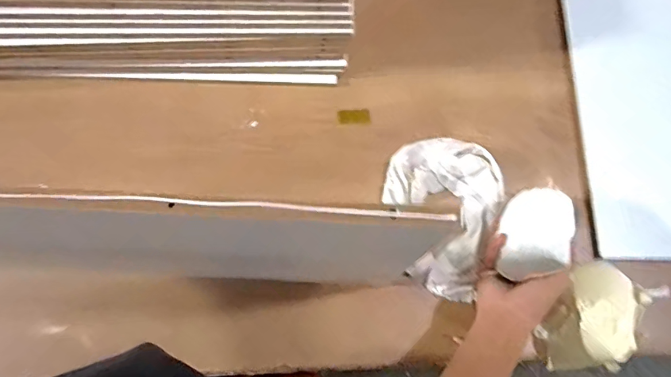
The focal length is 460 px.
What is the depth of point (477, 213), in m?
0.596
